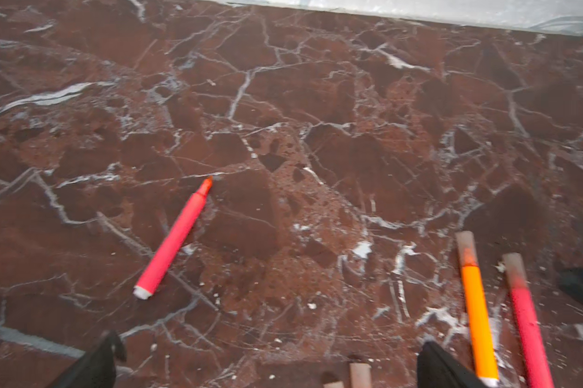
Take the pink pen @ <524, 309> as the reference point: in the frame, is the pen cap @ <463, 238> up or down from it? Up
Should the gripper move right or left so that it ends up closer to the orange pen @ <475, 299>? Right
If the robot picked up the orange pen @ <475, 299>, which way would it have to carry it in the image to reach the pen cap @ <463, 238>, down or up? Up
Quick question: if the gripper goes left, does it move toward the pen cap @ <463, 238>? No
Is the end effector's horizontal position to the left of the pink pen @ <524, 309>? Yes
